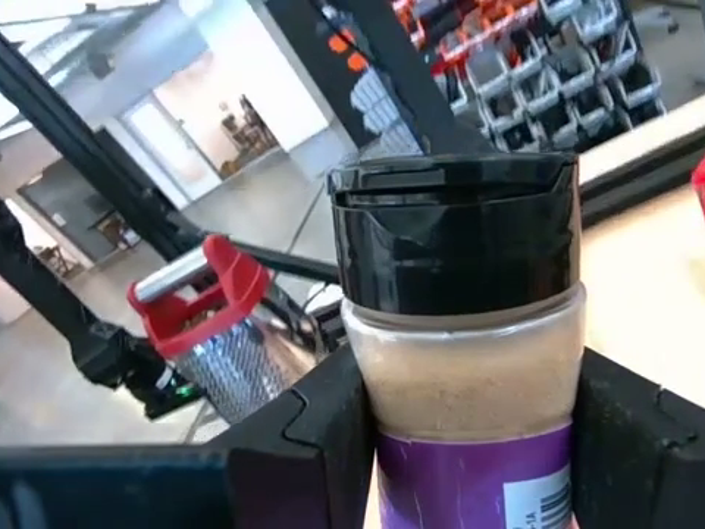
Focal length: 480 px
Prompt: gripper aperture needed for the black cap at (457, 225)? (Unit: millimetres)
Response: 22 millimetres.

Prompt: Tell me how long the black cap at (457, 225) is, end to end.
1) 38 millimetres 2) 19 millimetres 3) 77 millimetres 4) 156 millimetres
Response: 1

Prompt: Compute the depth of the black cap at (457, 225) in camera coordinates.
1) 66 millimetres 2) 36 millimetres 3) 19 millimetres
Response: 1

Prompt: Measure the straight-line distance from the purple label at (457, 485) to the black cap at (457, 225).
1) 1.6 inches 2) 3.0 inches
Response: 1

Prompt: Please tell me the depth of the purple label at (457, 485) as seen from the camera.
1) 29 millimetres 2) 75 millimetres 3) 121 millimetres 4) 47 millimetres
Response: 2

